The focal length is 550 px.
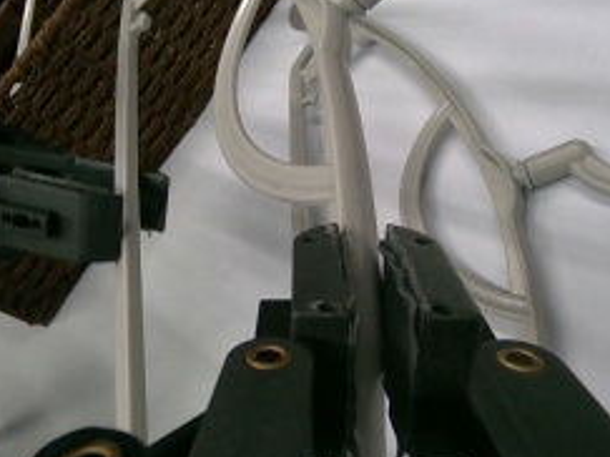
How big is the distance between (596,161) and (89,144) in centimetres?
31.7

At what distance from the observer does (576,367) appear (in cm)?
18.6

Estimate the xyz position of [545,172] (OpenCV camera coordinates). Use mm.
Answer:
(97, -23, 219)

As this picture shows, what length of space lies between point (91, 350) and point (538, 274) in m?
0.28

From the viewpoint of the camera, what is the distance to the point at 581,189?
0.707 ft

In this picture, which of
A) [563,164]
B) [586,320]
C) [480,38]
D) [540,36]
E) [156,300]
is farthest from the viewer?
[156,300]

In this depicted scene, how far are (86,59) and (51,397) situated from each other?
22.6 centimetres

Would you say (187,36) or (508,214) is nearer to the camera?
(508,214)

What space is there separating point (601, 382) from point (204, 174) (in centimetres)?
27.8

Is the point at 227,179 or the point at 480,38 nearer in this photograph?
the point at 480,38

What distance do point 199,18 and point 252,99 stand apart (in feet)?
0.25

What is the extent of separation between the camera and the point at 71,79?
365 mm

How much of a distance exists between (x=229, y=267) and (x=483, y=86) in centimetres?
16.9

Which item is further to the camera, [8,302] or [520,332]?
[8,302]

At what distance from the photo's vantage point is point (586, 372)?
7.21 inches

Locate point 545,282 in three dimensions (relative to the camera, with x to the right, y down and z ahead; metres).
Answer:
(0.091, 0.020, 0.206)

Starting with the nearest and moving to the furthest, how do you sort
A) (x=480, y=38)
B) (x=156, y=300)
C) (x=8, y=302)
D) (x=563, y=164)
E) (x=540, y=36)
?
(x=563, y=164), (x=540, y=36), (x=480, y=38), (x=156, y=300), (x=8, y=302)

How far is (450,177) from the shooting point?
256 mm

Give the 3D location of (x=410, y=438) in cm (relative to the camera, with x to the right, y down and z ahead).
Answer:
(1.5, 2.9, 7.6)

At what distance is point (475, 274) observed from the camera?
22.4cm

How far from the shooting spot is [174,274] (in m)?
0.34

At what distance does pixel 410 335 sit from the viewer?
7.8 cm

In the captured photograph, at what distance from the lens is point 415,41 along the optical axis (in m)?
0.32
